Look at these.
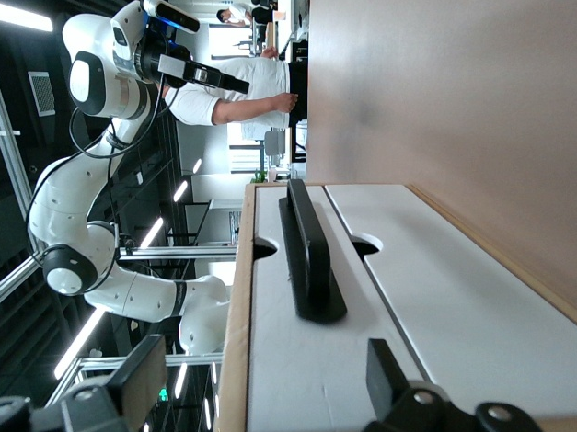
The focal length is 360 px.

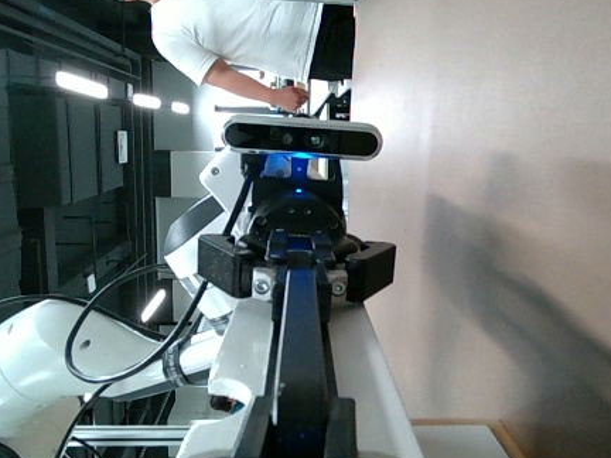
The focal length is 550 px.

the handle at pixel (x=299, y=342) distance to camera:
17 cm
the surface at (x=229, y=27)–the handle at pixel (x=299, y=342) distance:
196 cm
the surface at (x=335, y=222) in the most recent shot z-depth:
34 cm
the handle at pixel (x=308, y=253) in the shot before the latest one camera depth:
21 cm
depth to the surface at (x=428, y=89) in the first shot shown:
39 cm
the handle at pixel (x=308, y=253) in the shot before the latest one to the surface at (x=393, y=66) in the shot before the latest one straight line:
39 cm
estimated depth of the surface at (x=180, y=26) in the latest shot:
197 cm
